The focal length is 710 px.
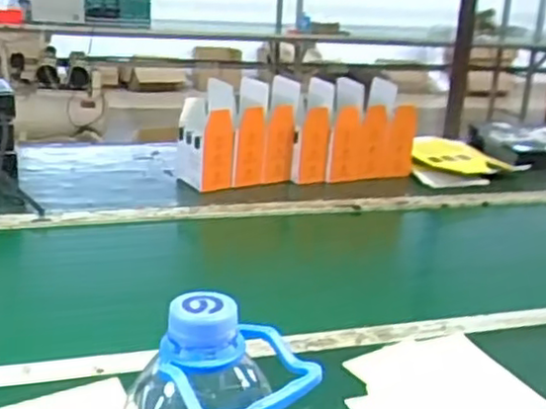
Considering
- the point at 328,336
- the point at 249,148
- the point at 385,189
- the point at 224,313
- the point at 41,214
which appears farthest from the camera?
the point at 385,189

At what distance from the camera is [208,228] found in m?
1.36

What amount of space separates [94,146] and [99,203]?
0.32 metres

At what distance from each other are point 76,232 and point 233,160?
1.164ft

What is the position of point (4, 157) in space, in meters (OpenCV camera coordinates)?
(-0.474, -0.083, 1.246)

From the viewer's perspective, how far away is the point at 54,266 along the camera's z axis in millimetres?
1378

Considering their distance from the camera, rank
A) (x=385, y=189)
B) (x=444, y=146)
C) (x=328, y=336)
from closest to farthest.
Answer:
(x=328, y=336), (x=385, y=189), (x=444, y=146)

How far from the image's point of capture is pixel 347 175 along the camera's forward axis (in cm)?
139.4

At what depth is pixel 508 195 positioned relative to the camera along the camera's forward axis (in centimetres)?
132.1

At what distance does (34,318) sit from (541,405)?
995mm

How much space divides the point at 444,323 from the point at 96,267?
0.77 meters

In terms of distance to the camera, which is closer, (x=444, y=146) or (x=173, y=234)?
(x=173, y=234)

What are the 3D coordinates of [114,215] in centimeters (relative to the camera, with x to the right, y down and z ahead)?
(-25.9, 1.9, 115.2)

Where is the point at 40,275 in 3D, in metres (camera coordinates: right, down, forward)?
(-0.454, 0.138, 1.376)

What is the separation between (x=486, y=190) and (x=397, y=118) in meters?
0.22

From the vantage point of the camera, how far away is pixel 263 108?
1280mm

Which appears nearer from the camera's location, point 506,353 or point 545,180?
point 506,353

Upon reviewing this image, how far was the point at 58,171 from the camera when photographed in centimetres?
134.8

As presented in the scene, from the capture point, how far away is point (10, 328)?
137.1 centimetres

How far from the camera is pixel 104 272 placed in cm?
139.1

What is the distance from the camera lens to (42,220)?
1100mm

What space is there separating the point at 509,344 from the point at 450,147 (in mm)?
872

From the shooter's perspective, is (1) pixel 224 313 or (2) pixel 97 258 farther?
(2) pixel 97 258
